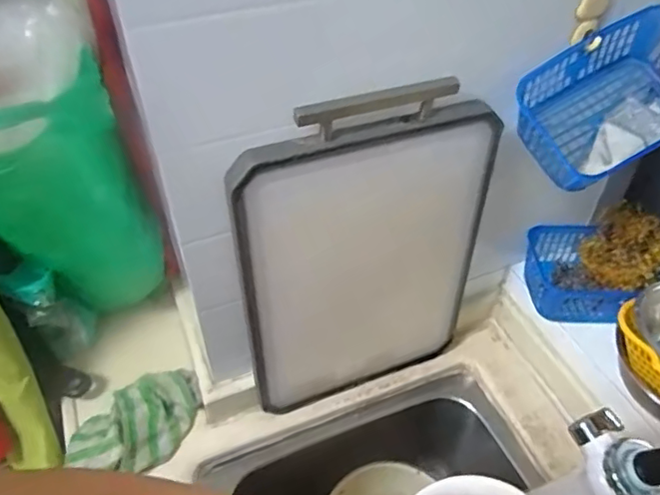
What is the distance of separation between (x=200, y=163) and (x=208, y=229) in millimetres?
71

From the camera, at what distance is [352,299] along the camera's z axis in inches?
23.84

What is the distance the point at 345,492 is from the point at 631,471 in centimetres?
38.2

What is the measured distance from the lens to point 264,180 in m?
0.466

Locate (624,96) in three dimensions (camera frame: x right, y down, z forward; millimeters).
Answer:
(298, -153, 565)

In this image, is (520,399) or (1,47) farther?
(520,399)

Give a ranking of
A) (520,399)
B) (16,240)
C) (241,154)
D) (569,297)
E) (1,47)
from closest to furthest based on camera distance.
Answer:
(241,154) → (1,47) → (16,240) → (569,297) → (520,399)

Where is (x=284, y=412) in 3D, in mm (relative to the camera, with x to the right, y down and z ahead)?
(-58, 208, 703)

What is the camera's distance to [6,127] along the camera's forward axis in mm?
462

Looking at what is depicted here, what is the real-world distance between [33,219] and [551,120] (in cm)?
53.1

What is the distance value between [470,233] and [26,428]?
0.566 metres

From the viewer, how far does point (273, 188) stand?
476mm

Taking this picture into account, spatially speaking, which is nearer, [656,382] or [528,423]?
[656,382]

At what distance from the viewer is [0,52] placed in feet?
1.681

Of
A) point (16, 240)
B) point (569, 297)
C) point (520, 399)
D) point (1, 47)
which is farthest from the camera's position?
point (520, 399)

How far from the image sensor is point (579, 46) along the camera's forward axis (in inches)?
20.68

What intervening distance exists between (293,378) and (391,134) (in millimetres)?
315

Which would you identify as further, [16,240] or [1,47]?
[16,240]

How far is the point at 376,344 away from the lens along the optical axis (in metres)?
0.678

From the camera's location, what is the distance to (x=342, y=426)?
28.31 inches

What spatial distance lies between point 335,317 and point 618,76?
1.271ft

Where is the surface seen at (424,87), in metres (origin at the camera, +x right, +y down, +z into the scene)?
(0.080, -0.134, 0.467)

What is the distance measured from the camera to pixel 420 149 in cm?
51.1
